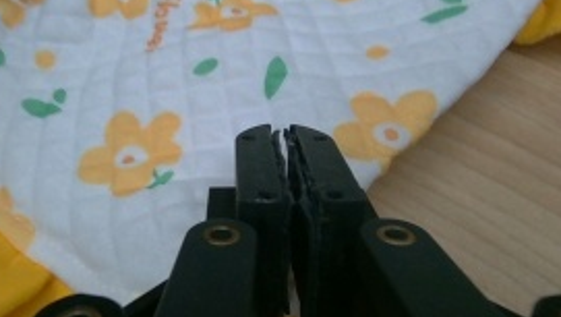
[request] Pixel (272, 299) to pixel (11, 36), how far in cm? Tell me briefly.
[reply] Measured point to point, pixel (272, 299) and pixel (11, 36) are 13.3 centimetres apart.
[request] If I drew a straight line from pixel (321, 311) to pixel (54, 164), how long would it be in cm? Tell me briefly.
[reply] The straight-line distance between pixel (321, 311) and pixel (54, 164) is 8.7 centimetres.
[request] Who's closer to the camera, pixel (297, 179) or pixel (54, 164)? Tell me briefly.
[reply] Weighing pixel (297, 179) against pixel (54, 164) for camera distance, the nearer is pixel (297, 179).
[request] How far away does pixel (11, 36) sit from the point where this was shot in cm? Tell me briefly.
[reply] Pixel (11, 36) lies at roughly 14.8 centimetres from the camera.
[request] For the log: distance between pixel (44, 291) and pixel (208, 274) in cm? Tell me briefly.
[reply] The real-world distance between pixel (44, 291) and pixel (208, 274) is approximately 7.2 centimetres.
